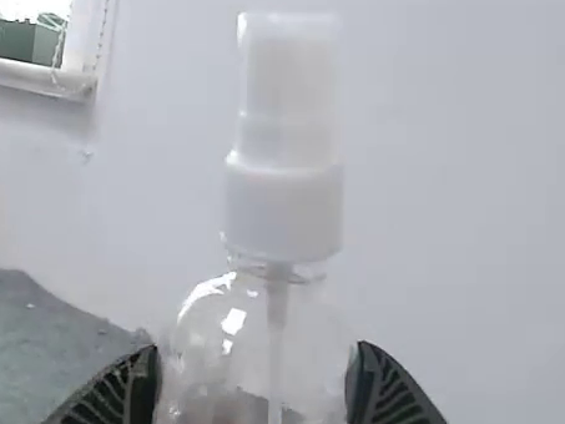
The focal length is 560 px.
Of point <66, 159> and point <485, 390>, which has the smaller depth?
Point <485, 390> is the nearer one.
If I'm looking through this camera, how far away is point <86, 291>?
The depth is 71.6 cm.
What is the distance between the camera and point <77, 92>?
I'd say 70.7 cm.
